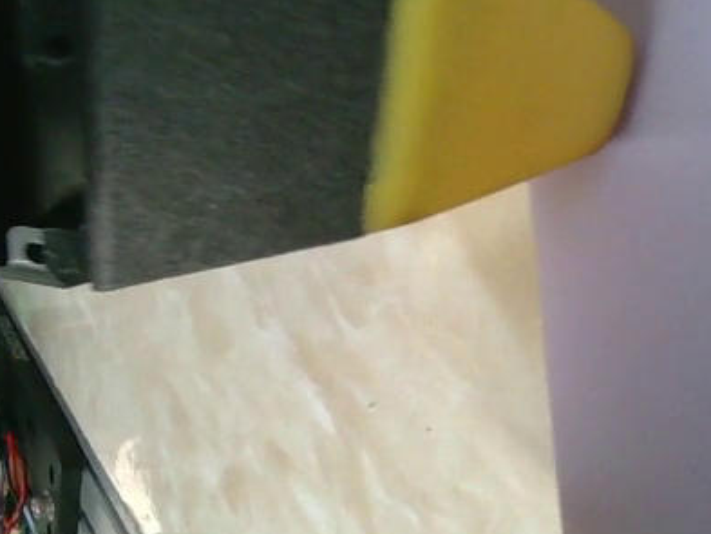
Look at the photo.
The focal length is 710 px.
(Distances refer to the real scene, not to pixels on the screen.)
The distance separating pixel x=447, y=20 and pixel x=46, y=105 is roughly 50 millimetres.
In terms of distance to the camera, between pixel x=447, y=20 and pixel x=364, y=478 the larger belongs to pixel x=364, y=478.
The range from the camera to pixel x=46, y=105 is 89 millimetres.
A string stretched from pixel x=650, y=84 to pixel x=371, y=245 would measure 62 millimetres.
